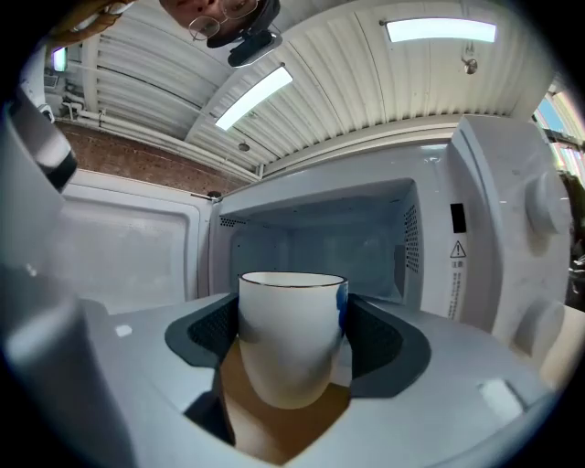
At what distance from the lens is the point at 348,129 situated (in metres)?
2.02

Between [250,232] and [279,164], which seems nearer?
[250,232]

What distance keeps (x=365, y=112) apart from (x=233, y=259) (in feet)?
8.71

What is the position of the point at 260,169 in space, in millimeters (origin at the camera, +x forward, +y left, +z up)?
(3215, 817, 1561)

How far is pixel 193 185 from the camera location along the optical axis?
90.54 inches

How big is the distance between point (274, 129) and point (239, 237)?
259.6 centimetres

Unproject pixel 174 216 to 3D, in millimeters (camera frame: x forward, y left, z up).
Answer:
(180, 192, 26)

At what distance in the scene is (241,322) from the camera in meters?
0.07

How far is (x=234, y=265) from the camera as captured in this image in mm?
264

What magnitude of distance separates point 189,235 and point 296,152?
312.6cm

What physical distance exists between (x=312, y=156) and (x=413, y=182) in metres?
2.98

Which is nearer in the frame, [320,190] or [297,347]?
[297,347]

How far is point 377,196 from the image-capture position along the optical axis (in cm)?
12.9

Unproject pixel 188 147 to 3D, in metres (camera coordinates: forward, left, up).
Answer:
(1.876, 1.866, 1.506)

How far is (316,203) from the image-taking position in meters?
0.16

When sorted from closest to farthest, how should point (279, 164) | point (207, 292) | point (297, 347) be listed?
point (297, 347)
point (207, 292)
point (279, 164)

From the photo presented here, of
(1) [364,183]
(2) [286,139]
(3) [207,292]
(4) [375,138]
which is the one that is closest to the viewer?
(1) [364,183]

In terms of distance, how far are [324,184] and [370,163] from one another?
0.04 m

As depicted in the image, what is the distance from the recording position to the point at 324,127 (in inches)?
80.24

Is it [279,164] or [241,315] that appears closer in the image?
[241,315]

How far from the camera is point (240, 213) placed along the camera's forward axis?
0.22m

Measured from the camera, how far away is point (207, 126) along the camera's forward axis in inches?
71.08

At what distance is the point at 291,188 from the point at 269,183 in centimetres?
3.5
